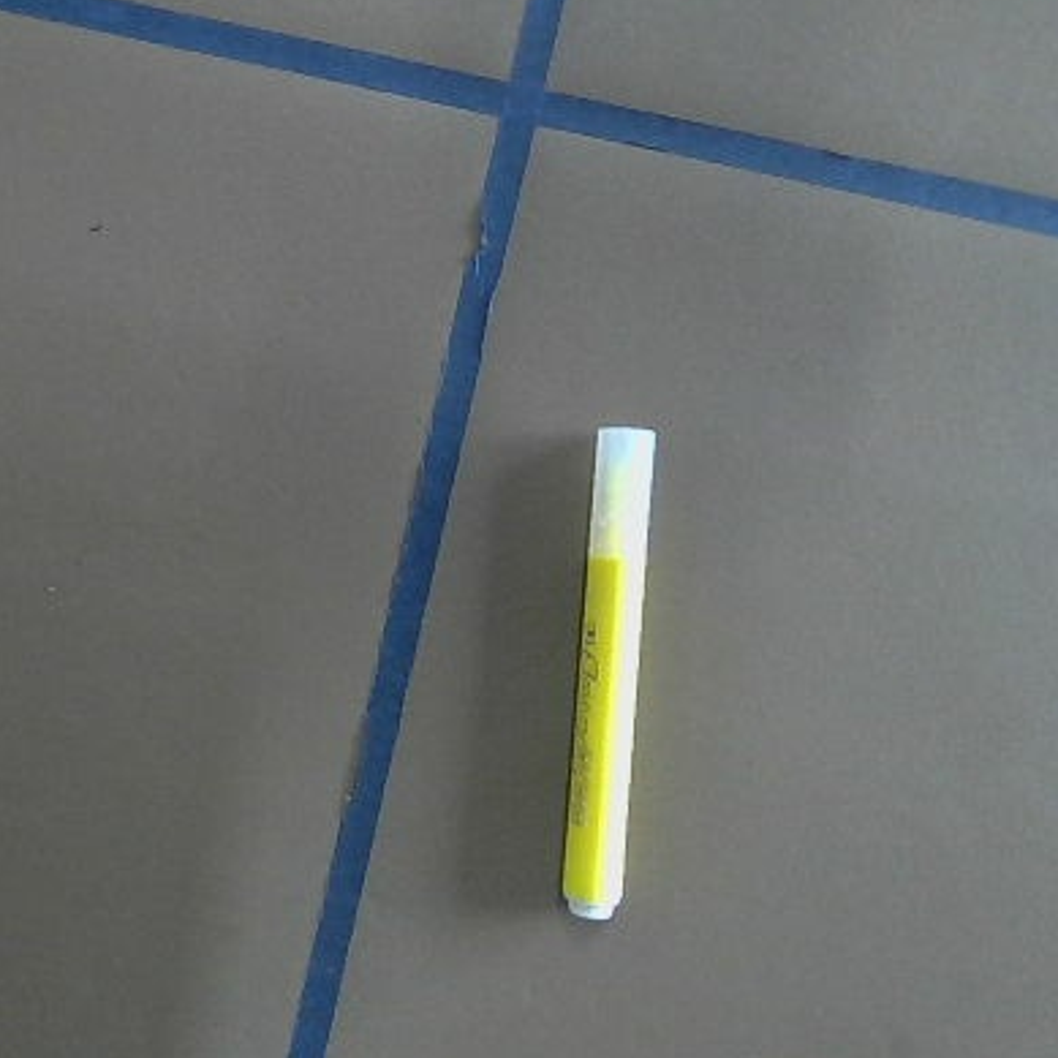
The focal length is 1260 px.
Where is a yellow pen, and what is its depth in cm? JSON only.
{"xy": [626, 447], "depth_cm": 34.6}
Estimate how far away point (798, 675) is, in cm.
35.3
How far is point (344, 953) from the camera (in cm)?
35.3
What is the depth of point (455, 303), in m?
0.356
